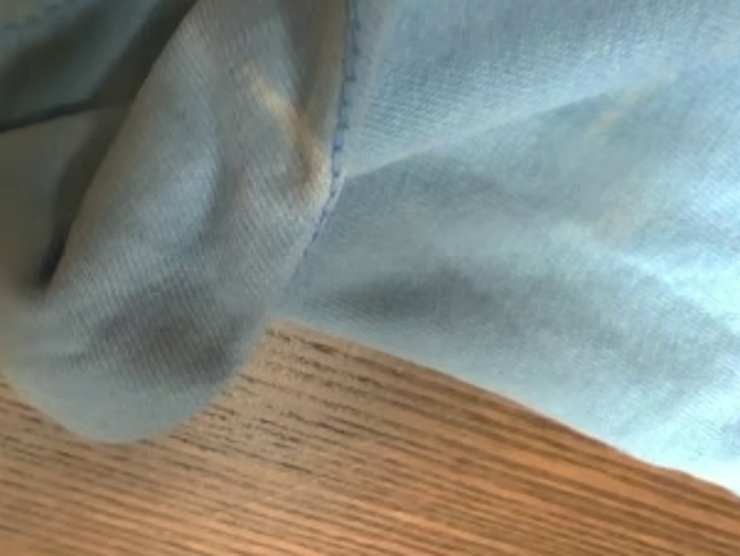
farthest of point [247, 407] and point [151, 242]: Point [247, 407]
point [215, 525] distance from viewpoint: 0.156 m
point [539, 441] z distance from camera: 0.152 m
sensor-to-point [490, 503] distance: 0.159 m
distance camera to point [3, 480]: 0.145 m
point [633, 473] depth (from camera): 0.158 m
